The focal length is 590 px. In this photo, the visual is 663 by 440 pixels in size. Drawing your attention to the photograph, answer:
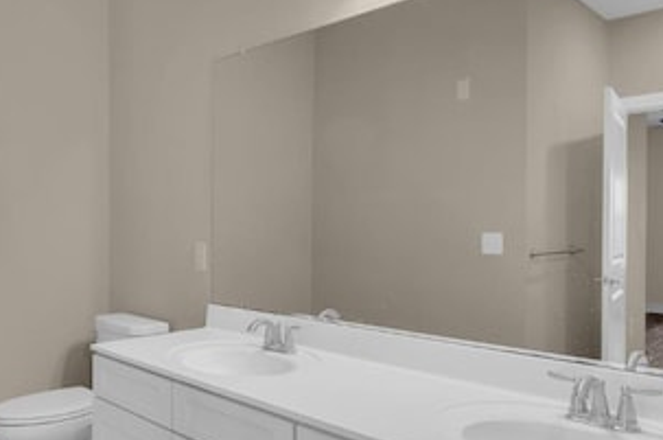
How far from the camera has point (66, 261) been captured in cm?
302

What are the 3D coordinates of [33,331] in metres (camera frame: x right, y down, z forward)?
(-1.51, 0.56, 2.89)

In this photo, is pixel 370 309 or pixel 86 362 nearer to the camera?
pixel 370 309

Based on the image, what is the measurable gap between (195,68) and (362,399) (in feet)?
5.87

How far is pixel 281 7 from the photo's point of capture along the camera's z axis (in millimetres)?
2310

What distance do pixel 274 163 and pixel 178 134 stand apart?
2.10 ft

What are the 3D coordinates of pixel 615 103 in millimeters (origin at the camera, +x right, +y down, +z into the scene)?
(697, -286, 1532)

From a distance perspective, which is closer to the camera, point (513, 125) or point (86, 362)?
point (513, 125)

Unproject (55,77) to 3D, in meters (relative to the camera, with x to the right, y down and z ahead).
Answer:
(-1.43, -0.73, 2.98)

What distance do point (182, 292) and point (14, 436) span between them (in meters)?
0.90

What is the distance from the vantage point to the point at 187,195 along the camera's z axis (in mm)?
2723

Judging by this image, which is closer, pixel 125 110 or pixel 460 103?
pixel 460 103

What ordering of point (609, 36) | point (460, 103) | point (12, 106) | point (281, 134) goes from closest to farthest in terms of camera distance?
1. point (609, 36)
2. point (460, 103)
3. point (281, 134)
4. point (12, 106)

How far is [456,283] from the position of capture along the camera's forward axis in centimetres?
181

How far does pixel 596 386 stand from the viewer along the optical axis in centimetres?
137

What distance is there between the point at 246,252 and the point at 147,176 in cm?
83

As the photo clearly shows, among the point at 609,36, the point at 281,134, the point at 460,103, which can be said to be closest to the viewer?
the point at 609,36

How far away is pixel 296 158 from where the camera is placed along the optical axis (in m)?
2.31

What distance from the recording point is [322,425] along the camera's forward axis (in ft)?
4.32

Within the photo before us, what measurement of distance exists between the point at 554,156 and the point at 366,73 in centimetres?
71

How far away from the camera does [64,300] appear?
301 centimetres

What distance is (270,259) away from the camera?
7.83 feet

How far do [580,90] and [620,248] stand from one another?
0.42 meters
